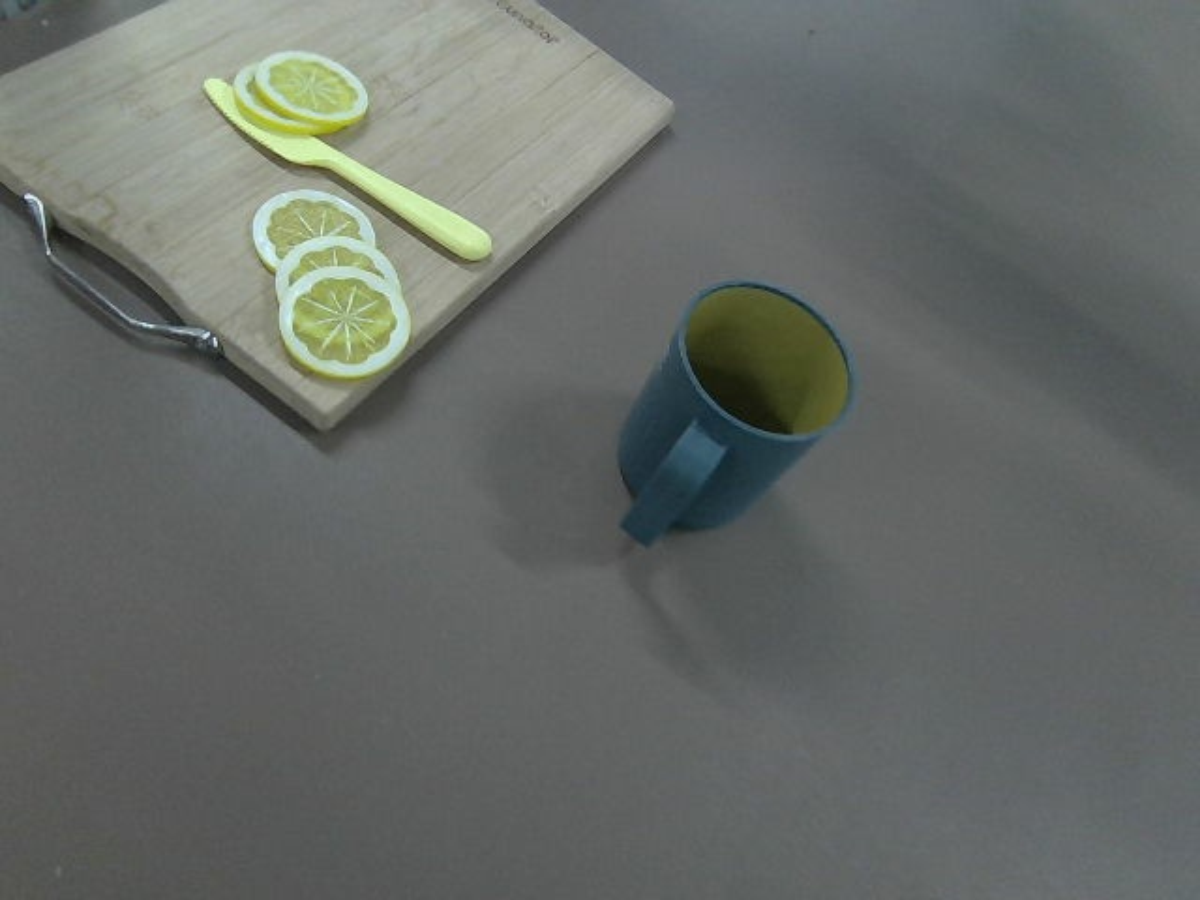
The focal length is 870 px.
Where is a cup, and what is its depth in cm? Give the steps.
Position in the image: (752, 383)
Opposite edges: (628, 488), (818, 313)
Size in pixels = √((818 - 628)² + (488 - 313)²) = 258 px
Physical size ≈ 12.1 cm
Depth = focal length × physical size / size in pixels = 870 × 12.1 / 258 = 40.8 cm
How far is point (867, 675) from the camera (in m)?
0.420
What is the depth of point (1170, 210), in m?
0.724
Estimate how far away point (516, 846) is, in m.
0.336
